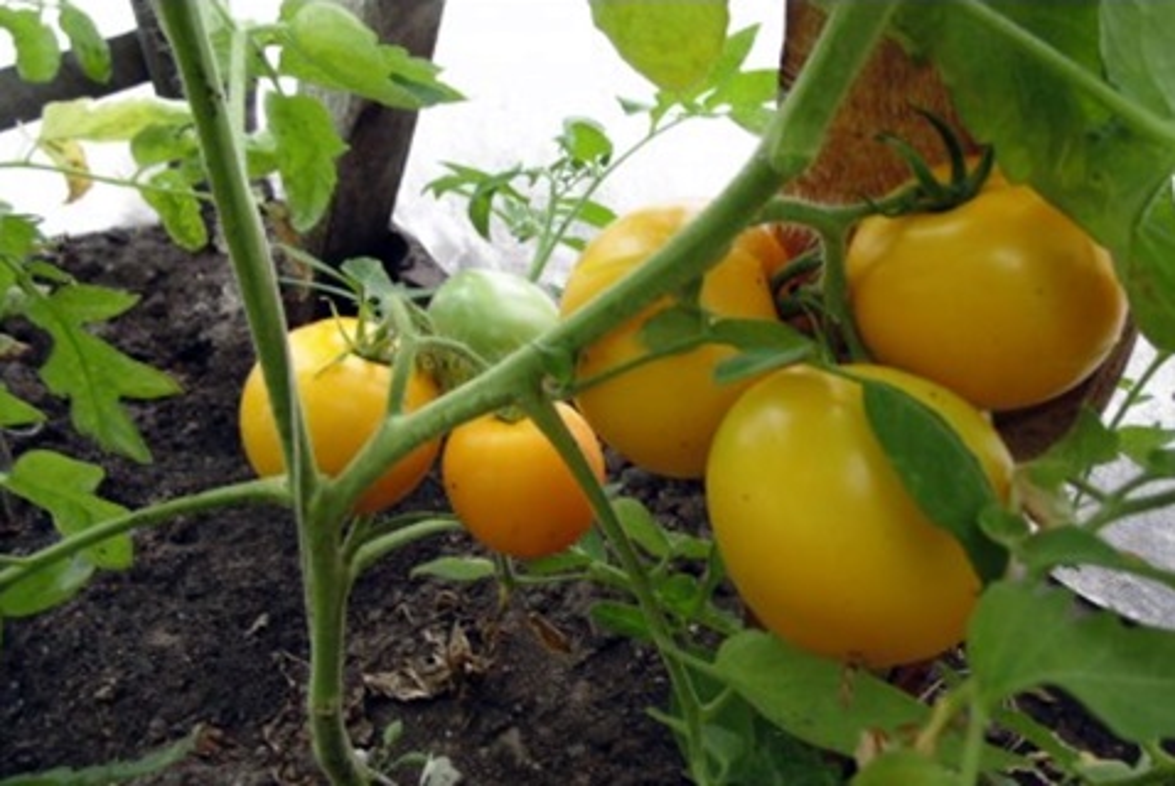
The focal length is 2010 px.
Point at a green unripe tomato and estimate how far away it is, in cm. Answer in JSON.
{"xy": [492, 310], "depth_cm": 70.5}
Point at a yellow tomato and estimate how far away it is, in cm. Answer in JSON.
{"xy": [841, 519], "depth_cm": 47.9}
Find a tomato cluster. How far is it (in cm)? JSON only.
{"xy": [765, 426], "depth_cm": 49.5}
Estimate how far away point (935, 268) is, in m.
0.500
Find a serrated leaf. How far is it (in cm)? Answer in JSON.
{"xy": [827, 698], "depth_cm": 51.1}
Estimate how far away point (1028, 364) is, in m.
0.501
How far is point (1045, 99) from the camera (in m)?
0.471
